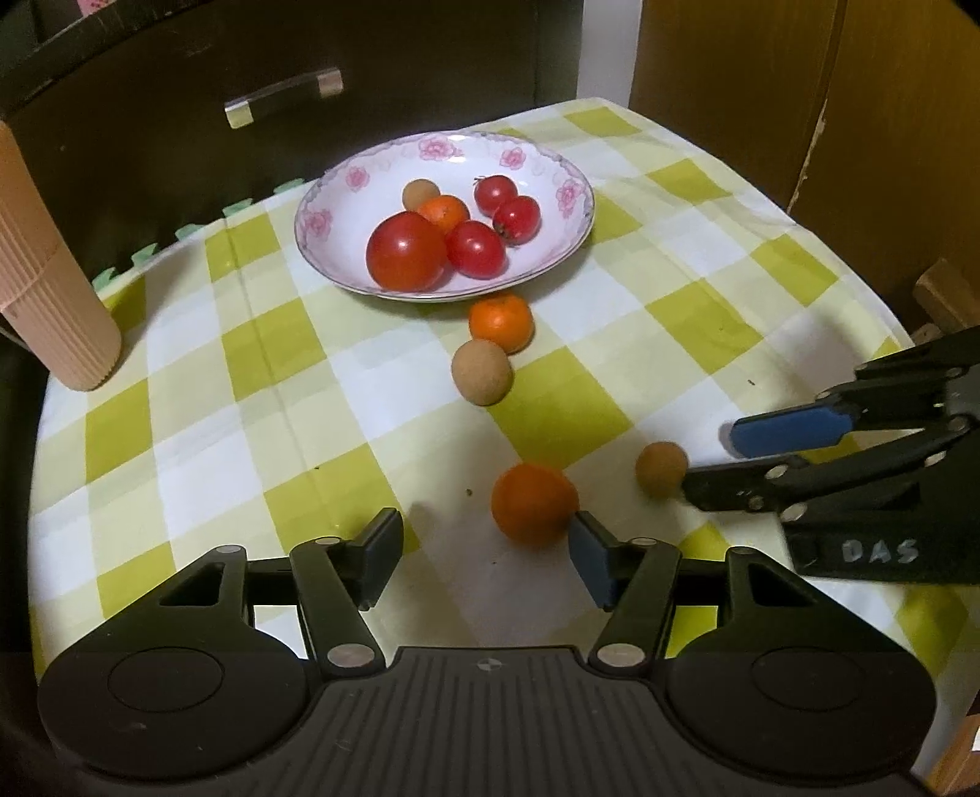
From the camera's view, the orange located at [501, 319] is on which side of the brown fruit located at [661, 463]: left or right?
left
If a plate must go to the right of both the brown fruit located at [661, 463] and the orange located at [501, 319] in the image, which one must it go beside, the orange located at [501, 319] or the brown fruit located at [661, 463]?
the brown fruit
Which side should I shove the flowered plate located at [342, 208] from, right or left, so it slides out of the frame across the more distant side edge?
left
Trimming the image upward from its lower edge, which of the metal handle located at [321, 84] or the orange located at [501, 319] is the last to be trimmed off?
the metal handle
